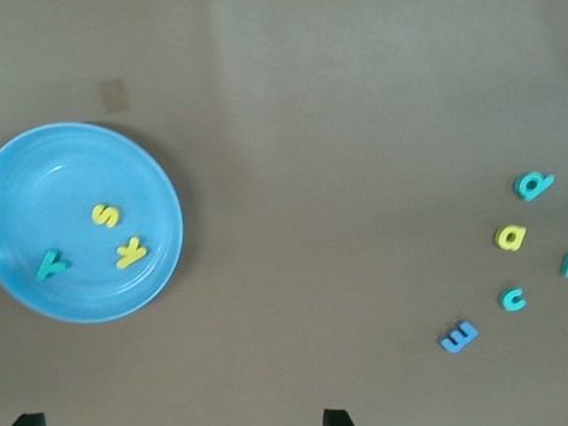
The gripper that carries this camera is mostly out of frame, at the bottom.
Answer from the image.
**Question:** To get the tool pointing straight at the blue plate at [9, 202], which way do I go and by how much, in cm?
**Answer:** left: 19.0; up: 7.6

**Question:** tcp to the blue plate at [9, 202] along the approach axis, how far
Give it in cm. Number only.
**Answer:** 29.0

